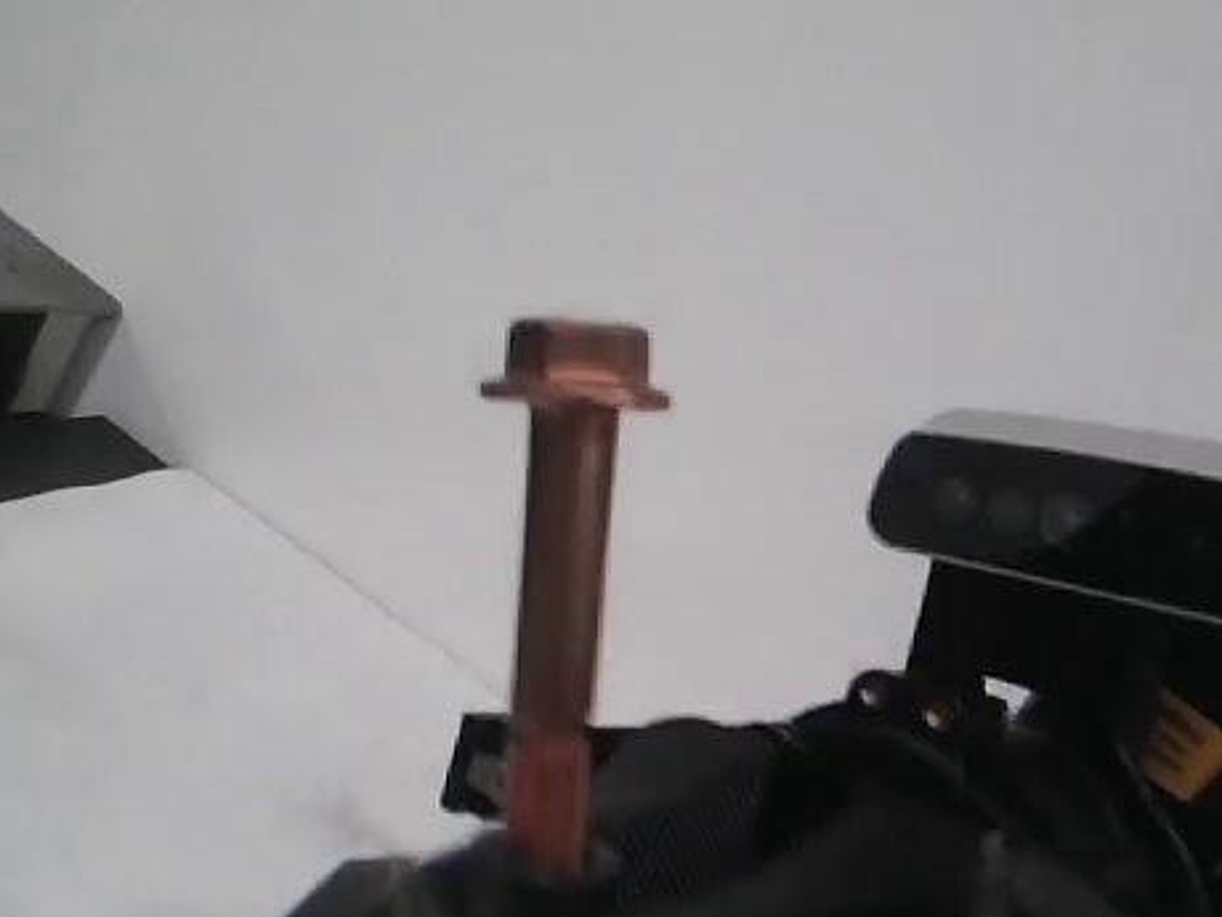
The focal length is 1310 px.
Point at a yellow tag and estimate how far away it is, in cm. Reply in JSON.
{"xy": [1188, 750], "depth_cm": 25.1}
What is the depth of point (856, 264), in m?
0.66
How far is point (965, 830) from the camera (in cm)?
20.3
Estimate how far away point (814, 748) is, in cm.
21.4
